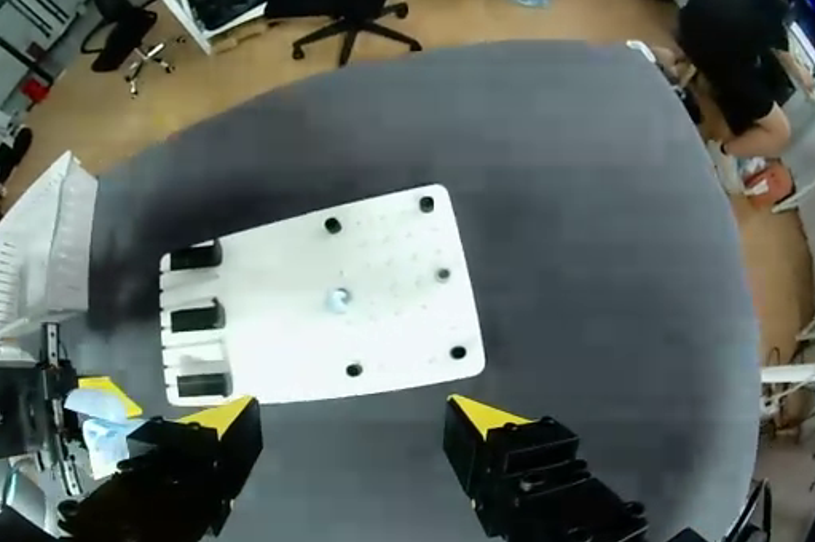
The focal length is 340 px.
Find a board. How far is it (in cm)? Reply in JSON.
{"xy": [385, 343], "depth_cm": 25.8}
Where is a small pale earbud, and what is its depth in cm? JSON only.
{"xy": [338, 300], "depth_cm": 26.5}
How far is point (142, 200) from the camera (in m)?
0.36
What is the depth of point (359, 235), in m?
0.28
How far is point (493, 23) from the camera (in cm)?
117.7
